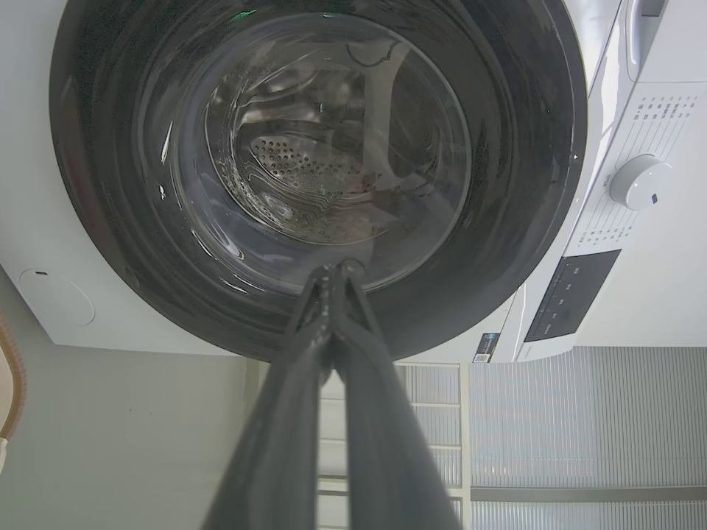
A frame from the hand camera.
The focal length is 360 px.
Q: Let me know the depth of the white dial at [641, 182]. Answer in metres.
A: Somewhere near 0.374 m.
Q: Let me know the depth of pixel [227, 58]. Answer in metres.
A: Somewhere near 0.322 m.
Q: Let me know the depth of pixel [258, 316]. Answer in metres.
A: Somewhere near 0.456 m.
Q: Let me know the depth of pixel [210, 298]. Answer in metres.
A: Somewhere near 0.437 m.
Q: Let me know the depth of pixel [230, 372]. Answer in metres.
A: Somewhere near 1.490 m.
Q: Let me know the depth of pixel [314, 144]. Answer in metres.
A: Somewhere near 0.400 m.
